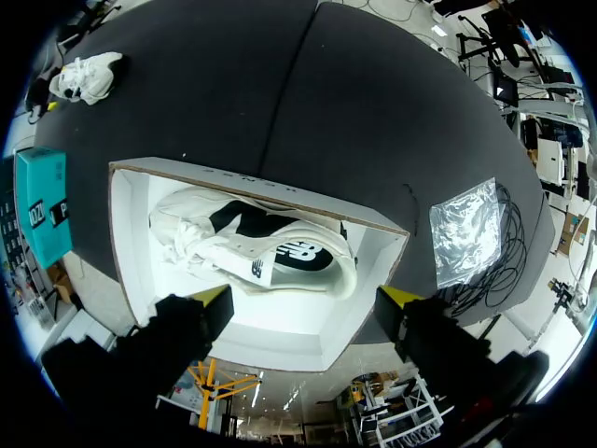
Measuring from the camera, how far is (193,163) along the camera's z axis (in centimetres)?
25.4

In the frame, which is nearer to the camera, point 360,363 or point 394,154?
point 394,154

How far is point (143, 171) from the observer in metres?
0.157

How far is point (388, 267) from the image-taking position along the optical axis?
22.3cm

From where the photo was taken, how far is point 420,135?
0.867ft

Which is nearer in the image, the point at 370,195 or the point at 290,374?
the point at 370,195

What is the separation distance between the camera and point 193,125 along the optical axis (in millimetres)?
237

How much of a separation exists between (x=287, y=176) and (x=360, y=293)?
20.1cm

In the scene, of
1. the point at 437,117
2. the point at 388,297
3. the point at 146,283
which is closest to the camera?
the point at 388,297

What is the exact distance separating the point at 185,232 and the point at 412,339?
0.229m

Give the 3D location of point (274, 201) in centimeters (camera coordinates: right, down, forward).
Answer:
(-2.5, -1.7, 18.1)

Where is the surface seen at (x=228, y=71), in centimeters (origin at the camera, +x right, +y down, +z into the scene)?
(-11.0, -22.1, 21.6)

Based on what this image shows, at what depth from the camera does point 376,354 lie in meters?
1.712

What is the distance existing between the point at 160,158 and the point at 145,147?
47 mm

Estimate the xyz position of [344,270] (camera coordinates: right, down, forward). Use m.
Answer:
(0.047, 0.055, 0.208)

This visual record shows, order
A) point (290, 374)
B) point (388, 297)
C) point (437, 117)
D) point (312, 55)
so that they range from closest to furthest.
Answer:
point (388, 297)
point (312, 55)
point (437, 117)
point (290, 374)

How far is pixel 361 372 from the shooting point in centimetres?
182.7

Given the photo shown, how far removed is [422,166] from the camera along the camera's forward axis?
0.282 metres

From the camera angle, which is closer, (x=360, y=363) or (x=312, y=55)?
(x=312, y=55)

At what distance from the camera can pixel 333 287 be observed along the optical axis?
22.3cm

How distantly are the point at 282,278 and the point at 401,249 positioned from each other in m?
0.149

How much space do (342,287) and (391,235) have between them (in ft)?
0.303

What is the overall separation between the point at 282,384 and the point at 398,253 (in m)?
2.502
